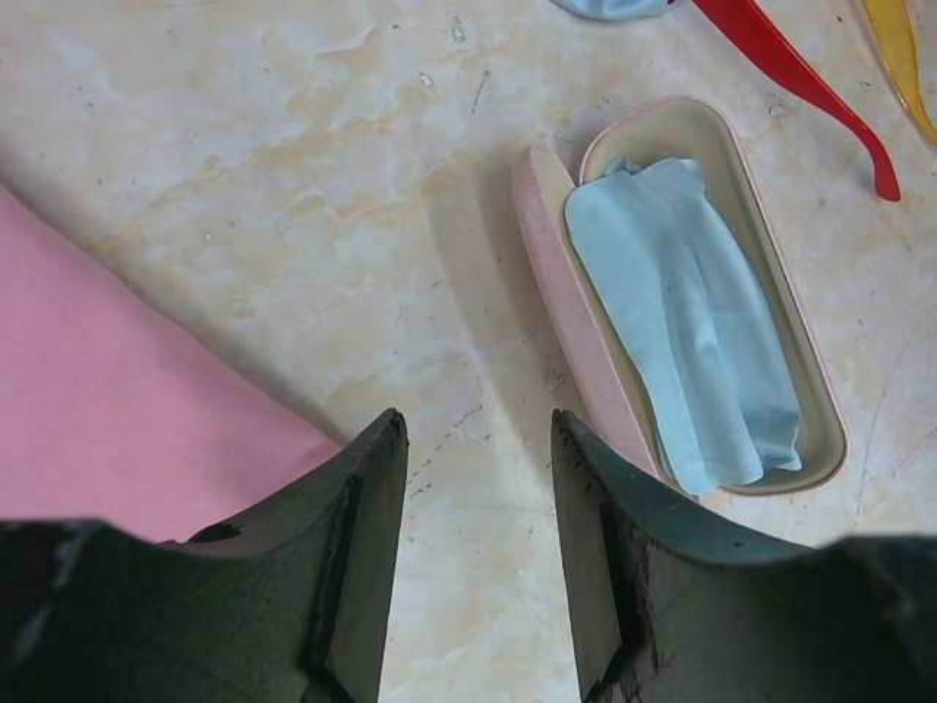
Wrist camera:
> How far off is the blue cloth at x=675, y=281 from whoever took this picture? (Unit: mm) Number only.
228
> Do you know how wide the blue cloth at x=675, y=281 is? (Unit: mm) Number only.
54
> I'm curious how long the blue cloth at x=675, y=281 is. (Unit: mm) Number only.
134
